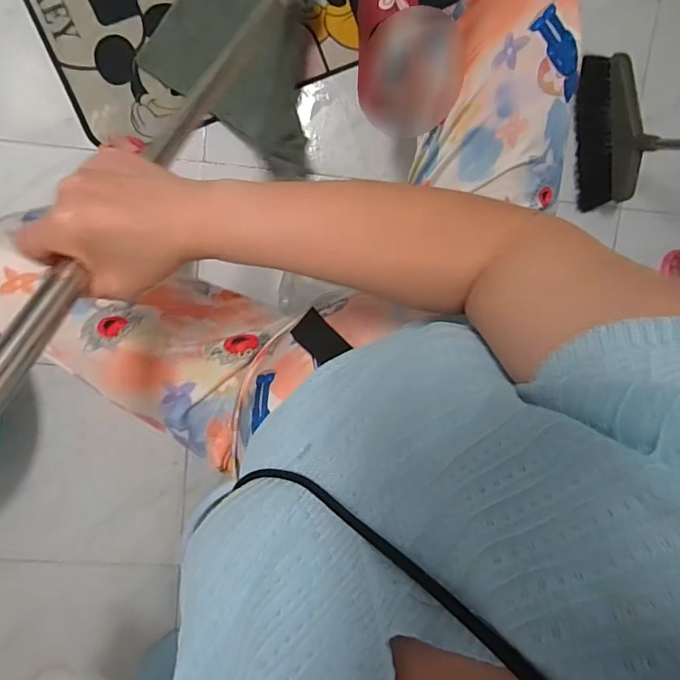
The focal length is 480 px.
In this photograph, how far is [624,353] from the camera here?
19.4cm

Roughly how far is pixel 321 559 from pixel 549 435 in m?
0.136

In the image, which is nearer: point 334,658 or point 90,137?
point 334,658

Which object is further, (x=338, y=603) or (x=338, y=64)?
(x=338, y=64)

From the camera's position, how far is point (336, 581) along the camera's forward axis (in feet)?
0.823

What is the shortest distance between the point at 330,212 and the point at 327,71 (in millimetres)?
667

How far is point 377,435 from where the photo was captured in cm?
27.3

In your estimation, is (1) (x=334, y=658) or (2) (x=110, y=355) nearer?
(1) (x=334, y=658)

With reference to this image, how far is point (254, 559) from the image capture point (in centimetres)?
28.2

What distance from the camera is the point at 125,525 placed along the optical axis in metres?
0.992

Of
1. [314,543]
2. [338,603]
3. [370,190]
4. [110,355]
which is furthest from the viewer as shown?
[110,355]

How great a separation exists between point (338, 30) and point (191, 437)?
74.1 cm

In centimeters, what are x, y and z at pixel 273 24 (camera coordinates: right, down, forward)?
(-9.5, -45.5, 66.0)

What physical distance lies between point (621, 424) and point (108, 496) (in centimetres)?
101.7

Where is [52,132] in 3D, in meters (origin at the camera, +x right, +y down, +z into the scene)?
(-0.506, -0.368, 0.826)

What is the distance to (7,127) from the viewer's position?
821 mm

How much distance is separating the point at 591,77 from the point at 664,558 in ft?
3.136

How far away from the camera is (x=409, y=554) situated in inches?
8.70

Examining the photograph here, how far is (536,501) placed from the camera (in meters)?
0.194

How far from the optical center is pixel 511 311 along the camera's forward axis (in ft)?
0.871

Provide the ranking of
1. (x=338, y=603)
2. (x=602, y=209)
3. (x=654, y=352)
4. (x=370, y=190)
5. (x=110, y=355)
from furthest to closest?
(x=602, y=209), (x=110, y=355), (x=370, y=190), (x=338, y=603), (x=654, y=352)

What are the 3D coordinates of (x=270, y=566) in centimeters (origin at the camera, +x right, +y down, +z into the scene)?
(-3.7, 12.0, 27.2)

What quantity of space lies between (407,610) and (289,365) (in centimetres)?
26.3
